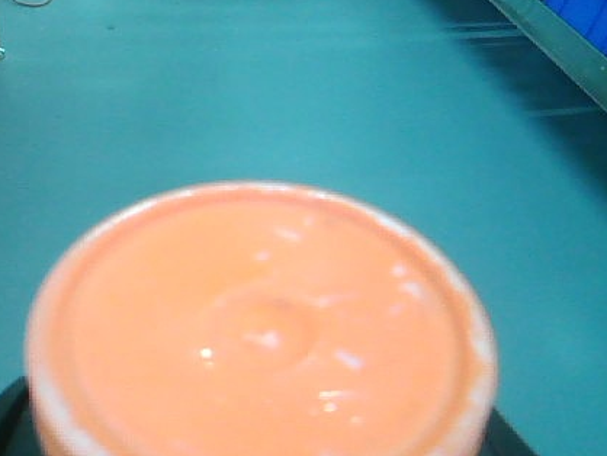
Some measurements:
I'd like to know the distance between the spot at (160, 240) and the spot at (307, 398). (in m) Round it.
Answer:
0.03
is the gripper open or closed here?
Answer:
it looks open around something wide, with just bits of dark fingers showing at the sides.
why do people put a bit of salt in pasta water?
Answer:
it seasons the pasta as it cooks so it doesn't taste bland.
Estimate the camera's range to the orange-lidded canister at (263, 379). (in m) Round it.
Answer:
0.08
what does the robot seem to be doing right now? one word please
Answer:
grasping
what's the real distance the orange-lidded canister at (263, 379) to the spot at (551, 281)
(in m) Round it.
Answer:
1.78
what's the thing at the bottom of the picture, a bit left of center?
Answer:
it's a round, shiny orange object that looks like a lid or the end of a container.
